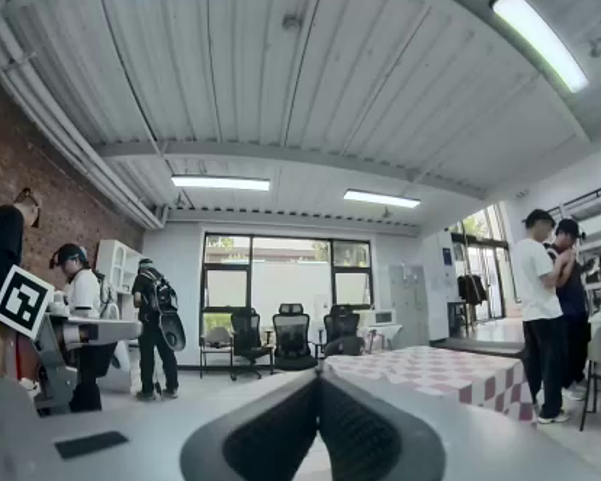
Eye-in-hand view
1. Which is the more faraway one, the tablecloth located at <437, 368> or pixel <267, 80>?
pixel <267, 80>
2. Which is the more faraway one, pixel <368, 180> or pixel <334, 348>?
pixel <368, 180>
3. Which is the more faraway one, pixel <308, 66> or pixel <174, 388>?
pixel <174, 388>
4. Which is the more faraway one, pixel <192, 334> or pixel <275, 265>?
pixel <275, 265>
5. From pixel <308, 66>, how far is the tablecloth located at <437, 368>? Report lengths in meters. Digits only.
2.23
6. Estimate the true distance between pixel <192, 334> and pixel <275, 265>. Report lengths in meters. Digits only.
2.03
